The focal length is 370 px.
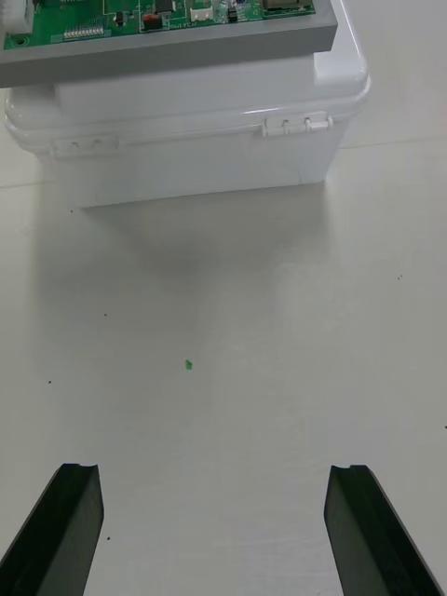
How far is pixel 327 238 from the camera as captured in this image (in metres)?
0.329

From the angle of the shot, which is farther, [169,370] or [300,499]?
[169,370]

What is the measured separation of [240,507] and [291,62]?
295 millimetres

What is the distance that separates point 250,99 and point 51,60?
0.119m

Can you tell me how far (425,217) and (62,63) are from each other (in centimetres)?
31.0

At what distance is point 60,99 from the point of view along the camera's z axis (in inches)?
8.90

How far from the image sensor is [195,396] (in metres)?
0.286

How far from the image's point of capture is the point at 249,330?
303 millimetres

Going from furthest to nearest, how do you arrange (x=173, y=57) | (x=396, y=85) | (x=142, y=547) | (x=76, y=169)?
(x=396, y=85), (x=76, y=169), (x=142, y=547), (x=173, y=57)

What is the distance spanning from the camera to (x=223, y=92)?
23.2 cm

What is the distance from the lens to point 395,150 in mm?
359

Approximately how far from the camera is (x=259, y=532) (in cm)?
25.1

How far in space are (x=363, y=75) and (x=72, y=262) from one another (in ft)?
0.880

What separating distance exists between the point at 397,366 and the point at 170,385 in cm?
17.9

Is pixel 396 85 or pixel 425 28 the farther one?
pixel 425 28

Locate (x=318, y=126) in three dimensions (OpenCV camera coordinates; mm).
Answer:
(68, -119, 249)

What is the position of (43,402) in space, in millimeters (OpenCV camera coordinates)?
(-137, 81, 284)

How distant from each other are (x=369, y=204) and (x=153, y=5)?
0.774 feet

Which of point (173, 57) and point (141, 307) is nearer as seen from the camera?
point (173, 57)

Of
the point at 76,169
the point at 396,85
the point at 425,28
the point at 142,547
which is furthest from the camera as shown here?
the point at 425,28

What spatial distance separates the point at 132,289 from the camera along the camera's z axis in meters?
0.318

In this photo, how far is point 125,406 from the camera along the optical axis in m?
0.284

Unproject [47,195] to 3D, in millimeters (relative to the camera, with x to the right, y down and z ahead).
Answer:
(-166, -101, 352)
